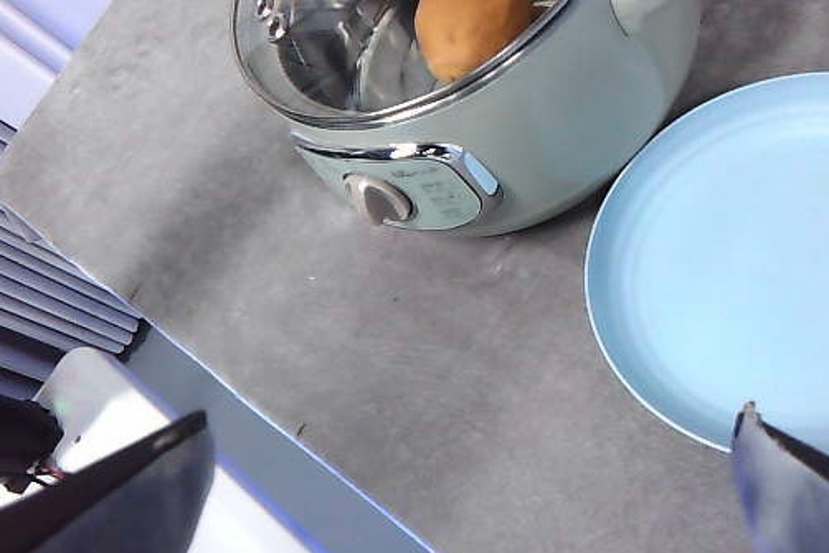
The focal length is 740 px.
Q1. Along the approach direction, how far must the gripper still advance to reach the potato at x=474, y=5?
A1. 320 millimetres

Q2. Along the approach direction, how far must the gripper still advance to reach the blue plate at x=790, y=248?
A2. 240 millimetres

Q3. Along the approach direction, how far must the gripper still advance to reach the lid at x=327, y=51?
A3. 367 millimetres

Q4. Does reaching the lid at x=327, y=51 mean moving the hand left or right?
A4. left

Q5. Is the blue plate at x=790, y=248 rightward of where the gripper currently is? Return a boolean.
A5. true

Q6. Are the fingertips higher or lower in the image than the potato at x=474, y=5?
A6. lower

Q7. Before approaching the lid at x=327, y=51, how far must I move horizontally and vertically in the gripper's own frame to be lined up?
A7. left 90 millimetres, then up 42 millimetres

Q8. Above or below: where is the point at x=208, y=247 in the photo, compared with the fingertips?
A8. above

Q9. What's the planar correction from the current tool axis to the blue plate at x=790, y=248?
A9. right 158 millimetres, then down 44 millimetres

